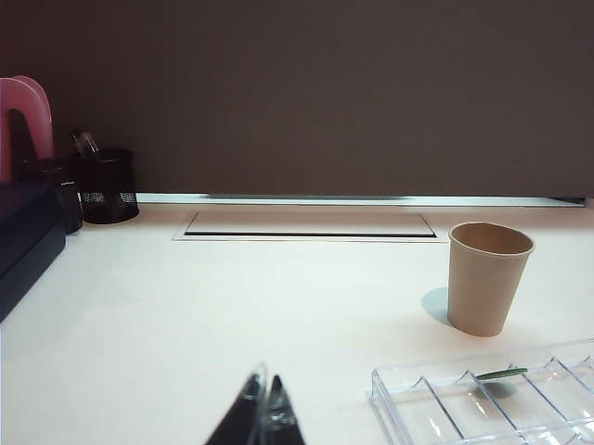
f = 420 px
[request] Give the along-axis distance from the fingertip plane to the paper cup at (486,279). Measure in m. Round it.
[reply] 0.24 meters.
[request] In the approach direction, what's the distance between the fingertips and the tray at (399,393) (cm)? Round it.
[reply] 16 centimeters.
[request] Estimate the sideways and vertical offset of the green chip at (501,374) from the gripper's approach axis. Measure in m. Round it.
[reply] Right 0.16 meters; down 0.17 meters.
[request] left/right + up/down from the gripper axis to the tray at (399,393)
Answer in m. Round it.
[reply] Right 0.08 meters; down 0.19 meters.
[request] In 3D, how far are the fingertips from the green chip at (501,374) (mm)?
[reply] 283 millimeters.
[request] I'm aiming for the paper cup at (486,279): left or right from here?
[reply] Right.
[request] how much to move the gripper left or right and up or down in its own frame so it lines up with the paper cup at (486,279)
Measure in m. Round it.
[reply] Right 0.17 meters; down 0.14 meters.
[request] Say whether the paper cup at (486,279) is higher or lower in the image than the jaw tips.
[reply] Higher.
